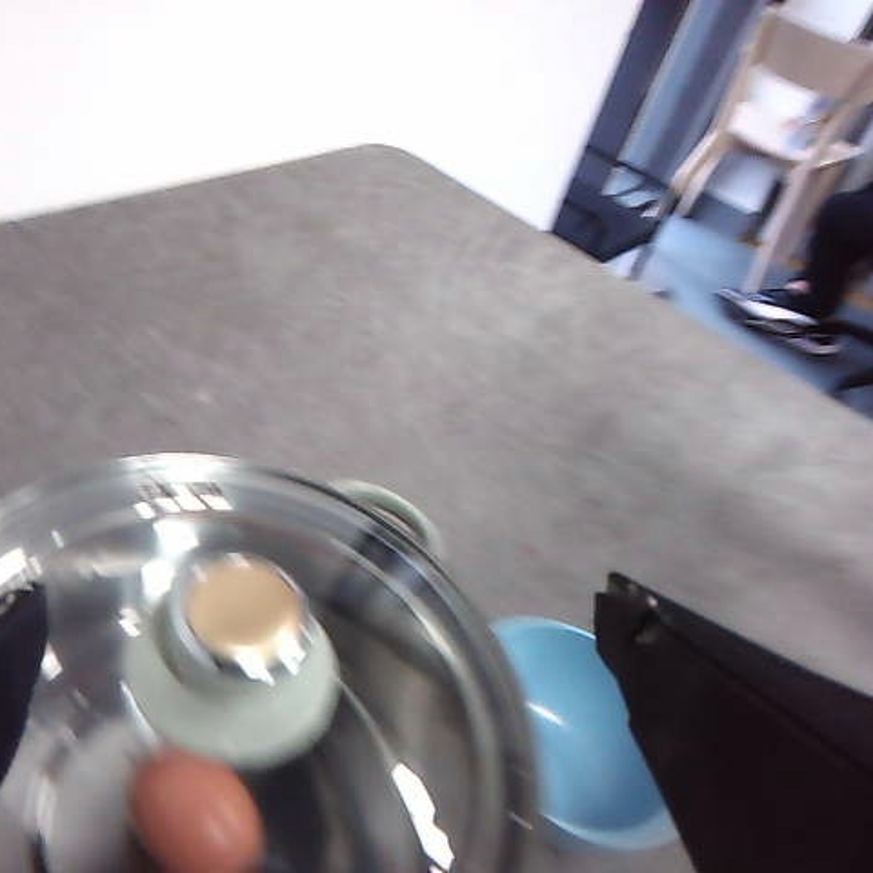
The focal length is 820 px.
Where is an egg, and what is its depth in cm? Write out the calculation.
Position in the image: (197, 815)
Edges: (131, 811), (259, 811)
Size in the image = 259 - 131 = 128 px
Real size ≈ 5.0 cm
Depth = focal length · real size / size in the image = 820 · 5.0 / 128 = 32.0 cm
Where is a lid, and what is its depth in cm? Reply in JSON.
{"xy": [95, 548], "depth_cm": 36.0}
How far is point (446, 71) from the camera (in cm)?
111.6
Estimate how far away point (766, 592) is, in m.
0.60
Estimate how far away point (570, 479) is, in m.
0.65
